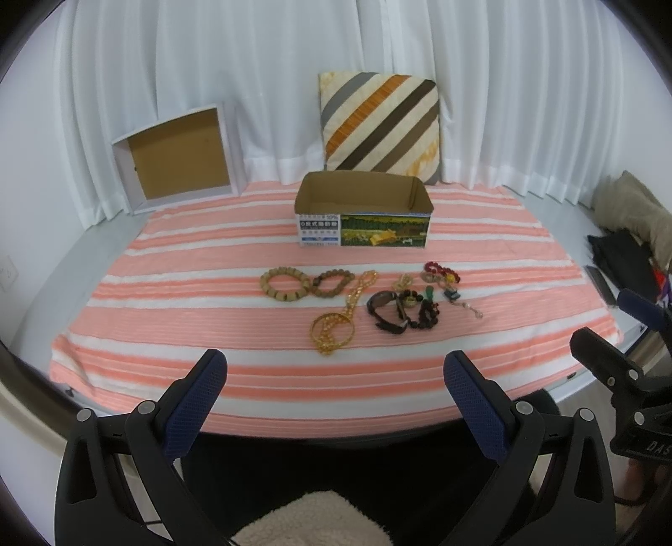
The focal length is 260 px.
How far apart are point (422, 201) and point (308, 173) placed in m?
0.291

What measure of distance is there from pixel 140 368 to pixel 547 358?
684 mm

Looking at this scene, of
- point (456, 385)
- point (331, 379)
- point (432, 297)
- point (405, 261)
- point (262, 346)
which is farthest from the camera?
point (405, 261)

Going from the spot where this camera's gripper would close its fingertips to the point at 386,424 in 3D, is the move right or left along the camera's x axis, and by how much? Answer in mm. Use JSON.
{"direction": "right", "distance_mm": 66}

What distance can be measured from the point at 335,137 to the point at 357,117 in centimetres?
9.3

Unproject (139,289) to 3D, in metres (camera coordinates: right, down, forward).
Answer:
(-0.430, 0.027, 0.458)

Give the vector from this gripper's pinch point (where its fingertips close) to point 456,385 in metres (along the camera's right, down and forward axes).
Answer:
(0.052, 0.011, -0.037)

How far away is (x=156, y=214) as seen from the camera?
28.47 inches

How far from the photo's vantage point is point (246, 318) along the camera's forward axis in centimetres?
40.9

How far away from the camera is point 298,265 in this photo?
0.507 metres

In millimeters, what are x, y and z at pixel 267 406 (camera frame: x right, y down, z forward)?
(-85, 166, 299)

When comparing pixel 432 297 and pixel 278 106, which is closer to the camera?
pixel 432 297

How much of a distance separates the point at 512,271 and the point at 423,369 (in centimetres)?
34.6

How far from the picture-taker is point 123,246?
593 millimetres

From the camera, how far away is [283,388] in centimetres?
31.9

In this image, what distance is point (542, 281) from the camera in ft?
1.492

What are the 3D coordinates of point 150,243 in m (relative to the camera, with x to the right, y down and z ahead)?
(-0.510, -0.096, 0.592)

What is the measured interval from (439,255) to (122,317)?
68.5cm

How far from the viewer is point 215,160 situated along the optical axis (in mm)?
747

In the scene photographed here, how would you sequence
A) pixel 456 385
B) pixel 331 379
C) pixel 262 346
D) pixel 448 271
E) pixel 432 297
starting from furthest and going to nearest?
pixel 448 271 > pixel 432 297 > pixel 262 346 > pixel 331 379 > pixel 456 385

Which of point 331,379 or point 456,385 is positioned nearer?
point 456,385

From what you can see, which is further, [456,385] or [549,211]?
[549,211]

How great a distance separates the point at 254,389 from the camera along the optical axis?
0.316 m

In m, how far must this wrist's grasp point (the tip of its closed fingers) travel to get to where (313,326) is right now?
0.269

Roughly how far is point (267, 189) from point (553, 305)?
2.791ft

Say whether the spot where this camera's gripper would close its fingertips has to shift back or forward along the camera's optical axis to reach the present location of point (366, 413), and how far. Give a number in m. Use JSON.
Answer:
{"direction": "forward", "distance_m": 0.161}

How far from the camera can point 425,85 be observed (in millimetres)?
632
